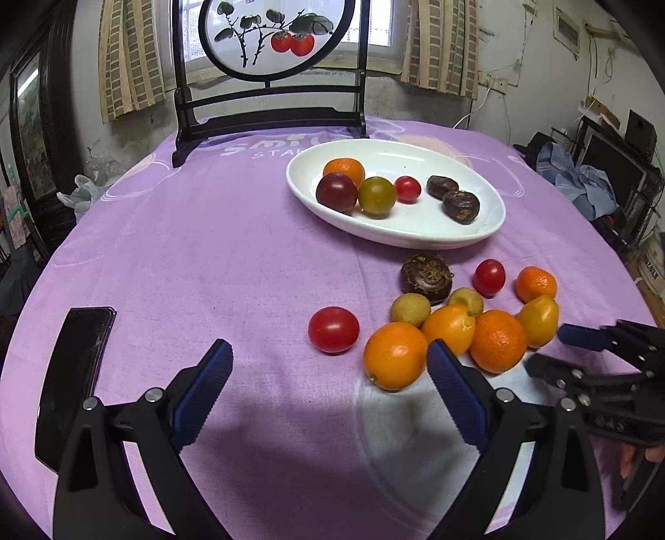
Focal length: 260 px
1. In terms of distance from the camera, does the surface at (273, 442) exceed the surface at (419, 319)? (Y/N)
N.
2. Is a round painted screen in the frame? (Y/N)
Y.
3. How distant is the surface at (371, 246) from the surface at (486, 126)? Reply in plain English.
Looks like 124.6 cm.
